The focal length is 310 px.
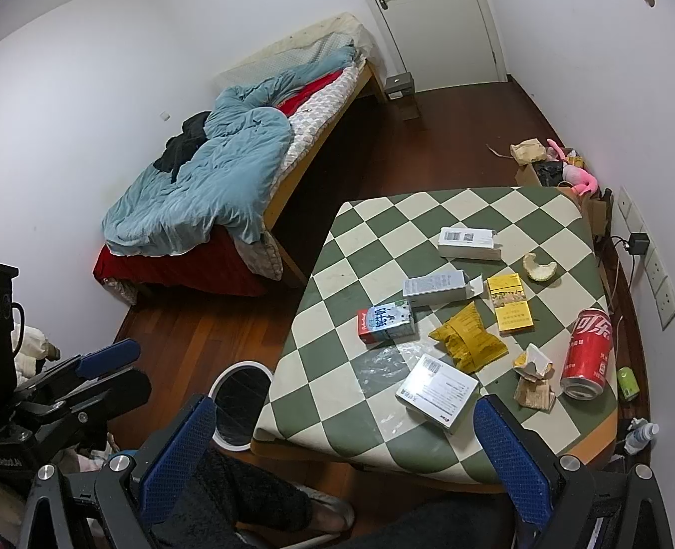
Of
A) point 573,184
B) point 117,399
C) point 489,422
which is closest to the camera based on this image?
point 489,422

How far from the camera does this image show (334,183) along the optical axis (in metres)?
1.757

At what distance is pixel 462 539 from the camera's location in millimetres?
290

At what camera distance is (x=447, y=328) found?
41.3 cm

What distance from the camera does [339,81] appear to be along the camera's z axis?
65.82 inches

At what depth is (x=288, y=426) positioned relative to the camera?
1.492 feet

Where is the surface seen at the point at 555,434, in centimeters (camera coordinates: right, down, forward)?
(28.5, 19.8, 28.4)

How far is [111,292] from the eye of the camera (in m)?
1.745

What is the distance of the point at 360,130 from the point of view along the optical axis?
7.048 feet

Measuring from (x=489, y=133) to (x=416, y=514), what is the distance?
6.125 feet

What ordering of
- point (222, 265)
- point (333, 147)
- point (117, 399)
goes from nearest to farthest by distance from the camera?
1. point (117, 399)
2. point (222, 265)
3. point (333, 147)

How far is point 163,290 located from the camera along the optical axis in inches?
73.38

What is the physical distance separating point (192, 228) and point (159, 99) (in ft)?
6.565

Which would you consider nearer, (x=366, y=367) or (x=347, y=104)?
(x=366, y=367)

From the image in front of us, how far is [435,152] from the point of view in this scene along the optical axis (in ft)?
5.205

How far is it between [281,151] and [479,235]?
865 millimetres

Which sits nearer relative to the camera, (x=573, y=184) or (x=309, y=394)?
(x=309, y=394)

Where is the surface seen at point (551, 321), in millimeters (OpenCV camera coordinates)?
(325, 63, 383)

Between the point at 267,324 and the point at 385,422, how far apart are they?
0.927 metres

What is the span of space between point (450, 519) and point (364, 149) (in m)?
1.977

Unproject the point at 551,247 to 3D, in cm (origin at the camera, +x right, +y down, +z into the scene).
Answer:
(38.4, -6.0, 45.9)

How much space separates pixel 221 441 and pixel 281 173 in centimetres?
89.5

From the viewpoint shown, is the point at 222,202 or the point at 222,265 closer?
the point at 222,202
